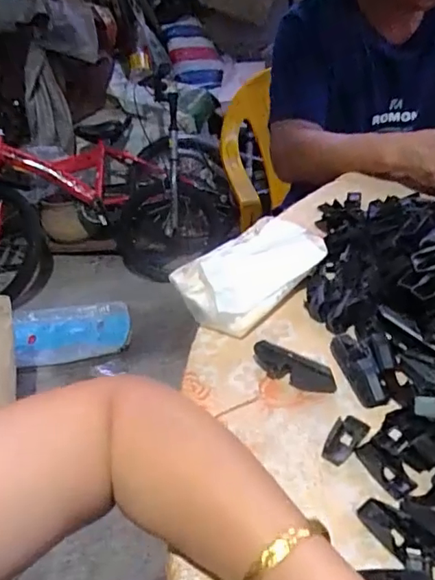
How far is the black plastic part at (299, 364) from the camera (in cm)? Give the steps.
Edge pixels: (254, 352), (336, 387)
Real size ≈ 7.1 cm
Apparent size = sqrt((336 - 254)^2 + (387 - 352)^2) = 89 px
Focal length ≈ 520 px
Depth = focal length * real size / apparent size = 520 * 7.1 / 89 = 41.5 cm
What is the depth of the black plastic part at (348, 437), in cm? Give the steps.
Edge pixels: (358, 419), (327, 461)
Real size ≈ 3.6 cm
Apparent size = sqrt((358 - 327)^2 + (461 - 419)^2) = 52 px
Depth = focal length * real size / apparent size = 520 * 3.6 / 52 = 36.0 cm
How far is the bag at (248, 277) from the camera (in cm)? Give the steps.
Edge pixels: (194, 318), (322, 237)
Real size ≈ 14.8 cm
Apparent size = sqrt((322 - 194)^2 + (318 - 237)^2) = 151 px
Depth = focal length * real size / apparent size = 520 * 14.8 / 151 = 51.0 cm
